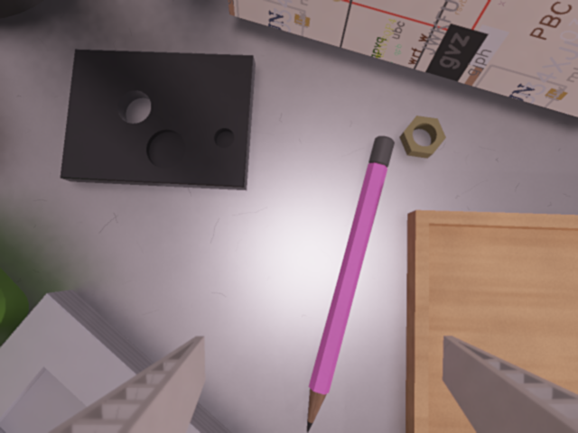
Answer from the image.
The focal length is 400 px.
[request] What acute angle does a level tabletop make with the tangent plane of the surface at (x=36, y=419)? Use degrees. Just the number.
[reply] 0
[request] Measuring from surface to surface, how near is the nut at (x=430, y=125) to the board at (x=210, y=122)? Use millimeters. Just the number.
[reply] 68
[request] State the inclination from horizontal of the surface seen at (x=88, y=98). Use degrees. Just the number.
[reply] 0
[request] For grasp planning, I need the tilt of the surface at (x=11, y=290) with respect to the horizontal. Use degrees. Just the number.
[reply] 90
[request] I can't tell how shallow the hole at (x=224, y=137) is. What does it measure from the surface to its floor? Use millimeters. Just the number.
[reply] 5
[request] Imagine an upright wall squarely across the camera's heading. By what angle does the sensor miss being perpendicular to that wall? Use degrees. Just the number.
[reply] 6
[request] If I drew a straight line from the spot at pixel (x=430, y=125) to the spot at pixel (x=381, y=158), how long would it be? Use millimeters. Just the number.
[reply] 26
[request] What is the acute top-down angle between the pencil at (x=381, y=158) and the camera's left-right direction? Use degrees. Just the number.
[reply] 74
